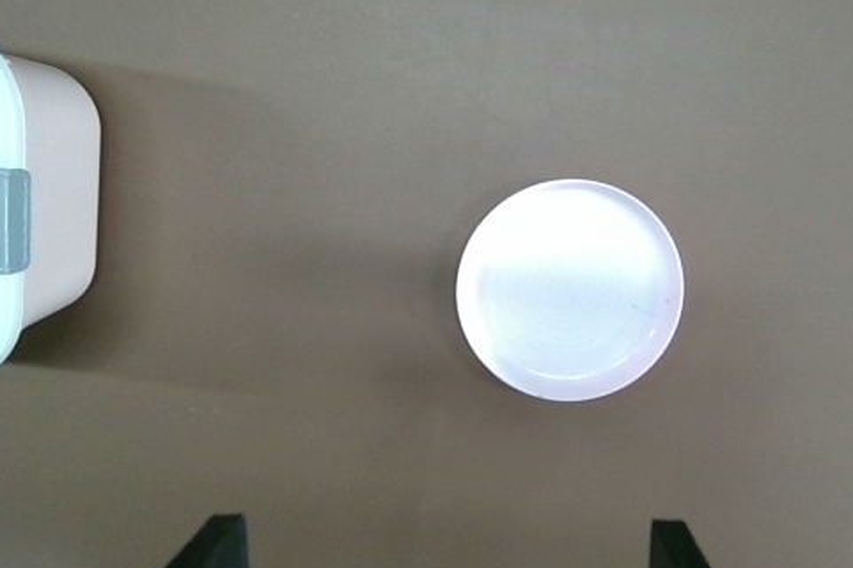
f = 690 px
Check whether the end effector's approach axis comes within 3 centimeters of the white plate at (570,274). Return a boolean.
False
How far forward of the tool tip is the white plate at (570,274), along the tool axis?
41.3 centimeters
